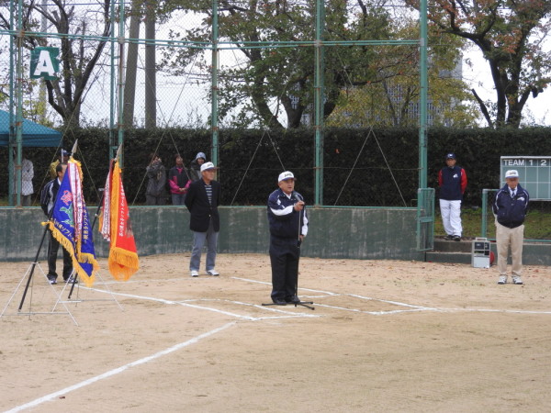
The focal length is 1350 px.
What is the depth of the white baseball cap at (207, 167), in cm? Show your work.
Opposite edges: (200, 170), (215, 166)
Actual size ≈ 25.4 cm
Size in pixels = sqrt((215 - 200)^2 + (170 - 166)^2) = 16 px
Depth = focal length * actual size / size in pixels = 1350 * 25.4 / 16 = 2143.1 cm
